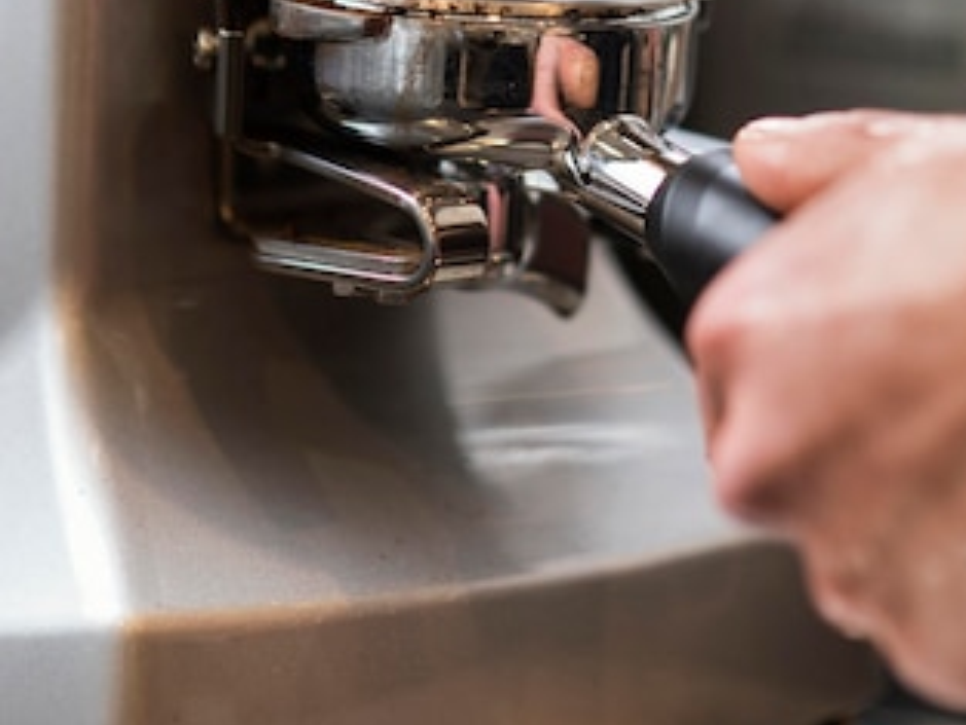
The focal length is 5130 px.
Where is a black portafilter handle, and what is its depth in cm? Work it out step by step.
Position in the image: (671, 205)
Edge pixels: (597, 128), (726, 263)
Span in pixels = √((726 - 597)² + (263 - 128)²) = 187 px
True span ≈ 3.3 cm
Distance from the camera = focal length × true span / span in pixels = 5130 × 3.3 / 187 = 90.5 cm
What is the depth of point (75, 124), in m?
0.977
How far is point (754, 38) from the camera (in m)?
1.265
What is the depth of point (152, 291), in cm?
99.6
